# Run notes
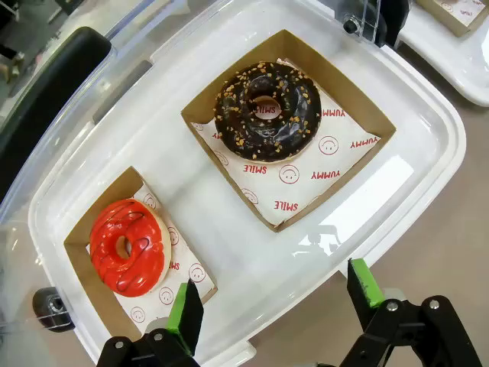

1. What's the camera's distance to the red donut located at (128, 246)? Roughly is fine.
Approximately 10 in.
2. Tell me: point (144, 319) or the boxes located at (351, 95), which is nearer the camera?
the boxes located at (351, 95)
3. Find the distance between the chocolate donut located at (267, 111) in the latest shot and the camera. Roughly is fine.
9 in.
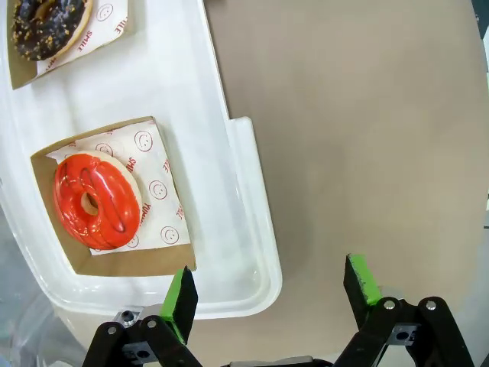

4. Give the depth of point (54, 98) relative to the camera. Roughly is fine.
Somewhere near 8 in.
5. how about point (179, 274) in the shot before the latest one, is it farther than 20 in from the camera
no
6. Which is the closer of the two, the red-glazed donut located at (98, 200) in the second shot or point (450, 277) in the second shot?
Pretty sure it's the red-glazed donut located at (98, 200) in the second shot.
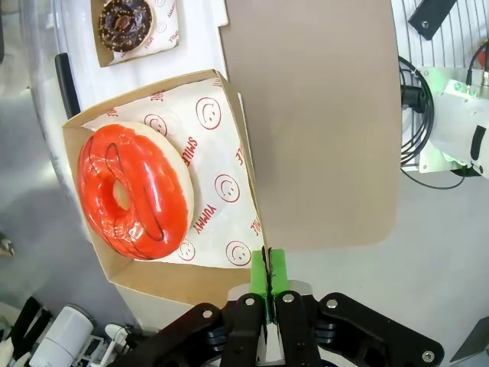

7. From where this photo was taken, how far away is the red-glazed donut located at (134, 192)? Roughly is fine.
It's about 6 in away.
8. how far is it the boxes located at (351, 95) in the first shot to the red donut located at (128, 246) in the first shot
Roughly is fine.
Roughly 10 in in a straight line.
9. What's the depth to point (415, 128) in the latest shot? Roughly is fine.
It's roughly 19 in from the lens.
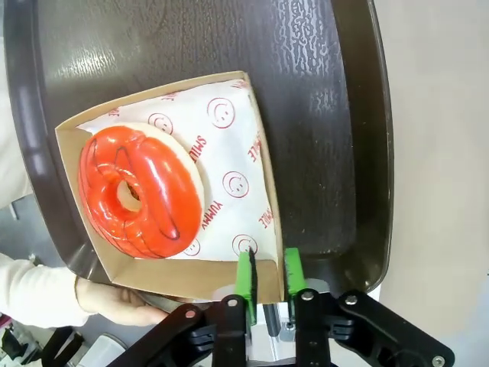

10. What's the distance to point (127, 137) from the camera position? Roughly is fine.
Roughly 6 in.
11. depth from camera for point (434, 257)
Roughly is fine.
It's about 15 in away.
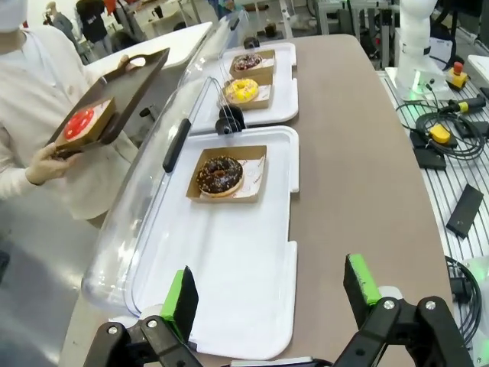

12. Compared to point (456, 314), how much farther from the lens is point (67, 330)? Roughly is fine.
It's 37 in farther away.
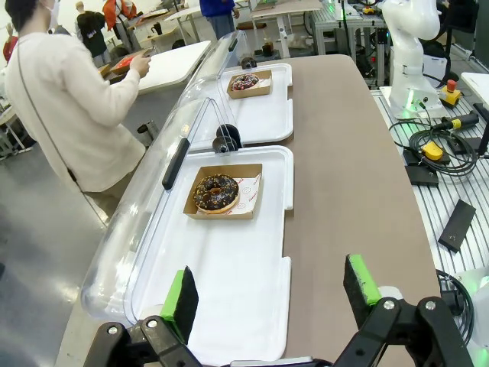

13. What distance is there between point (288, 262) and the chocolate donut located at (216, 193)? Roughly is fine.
It's about 8 in.
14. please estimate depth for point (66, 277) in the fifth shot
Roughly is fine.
Somewhere near 63 in.
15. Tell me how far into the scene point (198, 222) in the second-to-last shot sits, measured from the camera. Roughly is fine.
That's 20 in.
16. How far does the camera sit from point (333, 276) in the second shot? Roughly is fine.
Close to 10 in.
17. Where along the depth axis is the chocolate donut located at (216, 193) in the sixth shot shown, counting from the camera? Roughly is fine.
The depth is 22 in.
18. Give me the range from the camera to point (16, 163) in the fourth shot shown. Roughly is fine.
Close to 15 in.
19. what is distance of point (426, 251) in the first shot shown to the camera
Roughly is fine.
About 8 in from the camera.
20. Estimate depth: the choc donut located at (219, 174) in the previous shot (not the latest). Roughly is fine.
21 in.
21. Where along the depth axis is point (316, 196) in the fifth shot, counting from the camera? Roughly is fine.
19 in from the camera.
